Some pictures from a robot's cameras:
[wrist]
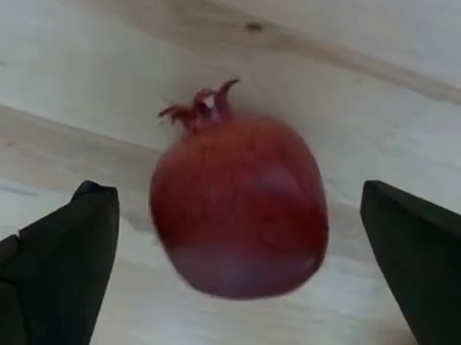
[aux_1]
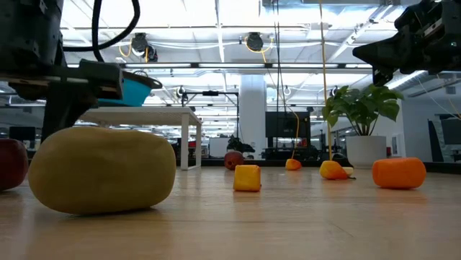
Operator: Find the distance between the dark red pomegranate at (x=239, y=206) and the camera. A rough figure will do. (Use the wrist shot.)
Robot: around 9 cm
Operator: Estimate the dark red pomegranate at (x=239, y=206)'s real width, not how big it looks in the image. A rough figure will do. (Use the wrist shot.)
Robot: around 4 cm
